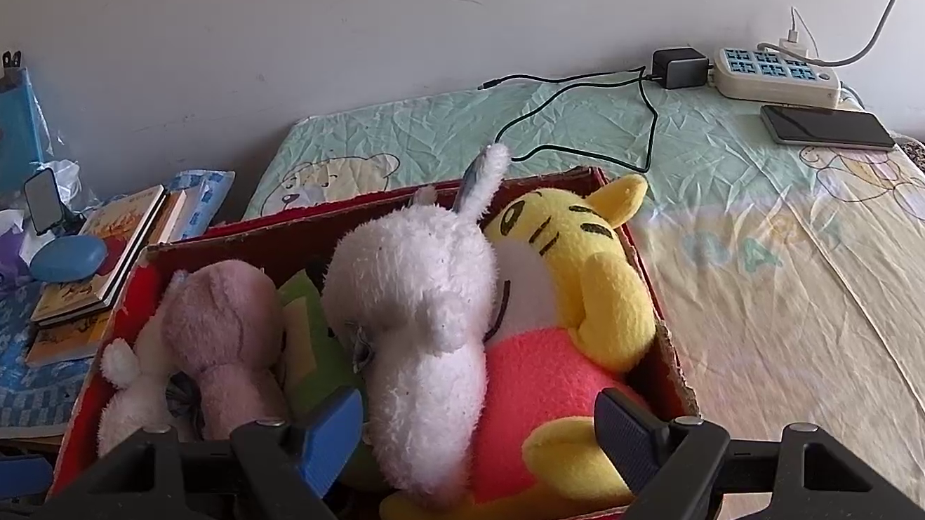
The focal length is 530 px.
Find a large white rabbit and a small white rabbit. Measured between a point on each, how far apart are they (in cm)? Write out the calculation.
Large white rabbit: at (423, 332), depth ~ 17.5 cm
Small white rabbit: at (130, 381), depth ~ 23.3 cm
Difference across the image ~ 17.4 cm
Depth difference = 23.3 - 17.5 = 5.8 cm
Straight-line distance = sqrt(difference across the image**2 + depth difference**2) = sqrt(17.4**2 + 5.8**2) = 18.3 cm
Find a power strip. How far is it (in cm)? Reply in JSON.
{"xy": [775, 74], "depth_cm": 54.8}
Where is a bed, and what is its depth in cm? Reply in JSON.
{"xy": [829, 304], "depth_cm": 34.5}
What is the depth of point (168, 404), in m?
0.24
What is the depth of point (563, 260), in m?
0.22
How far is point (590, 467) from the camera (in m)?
0.15
